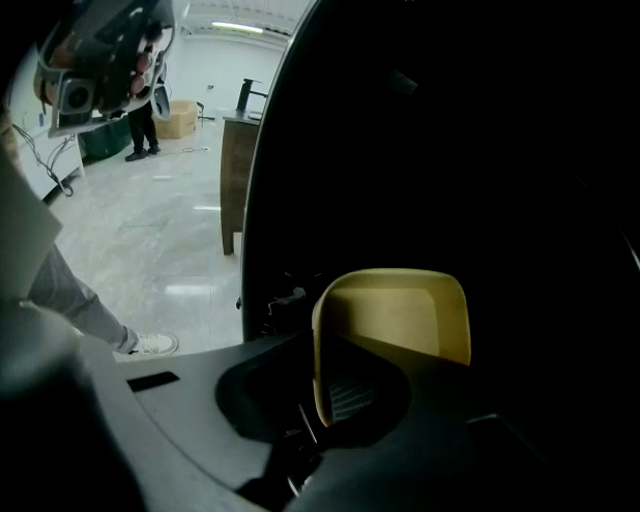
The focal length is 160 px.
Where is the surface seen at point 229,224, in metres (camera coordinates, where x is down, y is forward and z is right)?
(-0.181, 0.836, -0.534)

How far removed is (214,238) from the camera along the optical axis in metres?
1.083

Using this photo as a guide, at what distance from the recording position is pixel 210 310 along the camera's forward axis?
80.4 centimetres

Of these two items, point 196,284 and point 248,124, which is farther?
point 196,284

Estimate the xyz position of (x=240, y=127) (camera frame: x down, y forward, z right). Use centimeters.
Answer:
(-48.6, 45.3, -30.5)

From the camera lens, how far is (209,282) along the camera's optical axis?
89.2 centimetres

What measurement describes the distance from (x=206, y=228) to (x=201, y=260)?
313 millimetres

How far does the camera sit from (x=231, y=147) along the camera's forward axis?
1.656 ft

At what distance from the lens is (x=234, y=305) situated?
88.5 cm

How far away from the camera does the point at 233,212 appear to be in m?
0.777

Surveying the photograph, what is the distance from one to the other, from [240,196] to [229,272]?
54.6cm

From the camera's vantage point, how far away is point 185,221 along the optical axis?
105.5cm

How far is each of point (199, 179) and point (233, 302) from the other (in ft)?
4.886

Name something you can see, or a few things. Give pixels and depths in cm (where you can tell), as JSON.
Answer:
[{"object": "wooden cabinet", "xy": [236, 177], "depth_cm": 62.5}, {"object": "black mini fridge", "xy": [458, 146]}, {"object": "yellow container", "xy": [400, 313]}]

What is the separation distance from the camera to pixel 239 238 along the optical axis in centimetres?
116.2

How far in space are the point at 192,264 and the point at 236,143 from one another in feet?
2.791

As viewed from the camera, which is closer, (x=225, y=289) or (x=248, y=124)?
(x=248, y=124)
